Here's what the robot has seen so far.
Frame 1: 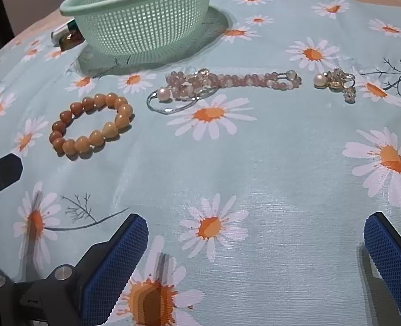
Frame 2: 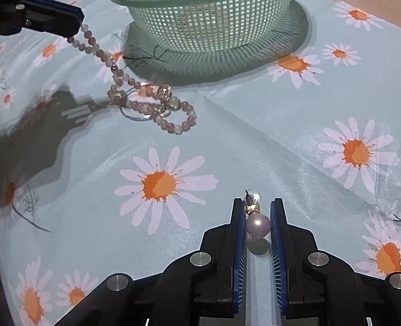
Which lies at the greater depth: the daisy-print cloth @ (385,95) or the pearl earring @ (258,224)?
The daisy-print cloth.

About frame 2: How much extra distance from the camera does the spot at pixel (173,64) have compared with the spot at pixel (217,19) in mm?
Around 54 mm.

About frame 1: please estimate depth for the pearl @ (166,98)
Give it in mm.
Around 226 mm.

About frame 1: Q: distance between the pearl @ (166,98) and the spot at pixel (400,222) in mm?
Around 198 mm.

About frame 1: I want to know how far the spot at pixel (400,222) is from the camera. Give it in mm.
Around 110 mm.

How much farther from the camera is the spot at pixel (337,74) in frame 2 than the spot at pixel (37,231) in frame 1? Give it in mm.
38 mm.

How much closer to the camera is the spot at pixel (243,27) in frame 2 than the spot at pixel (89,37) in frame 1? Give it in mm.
61 mm.

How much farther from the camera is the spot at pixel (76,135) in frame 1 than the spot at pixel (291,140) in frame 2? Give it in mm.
39 mm.

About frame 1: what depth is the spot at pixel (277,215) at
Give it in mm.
Around 134 mm.

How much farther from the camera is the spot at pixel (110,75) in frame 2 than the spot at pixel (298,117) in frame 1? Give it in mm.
74 mm.

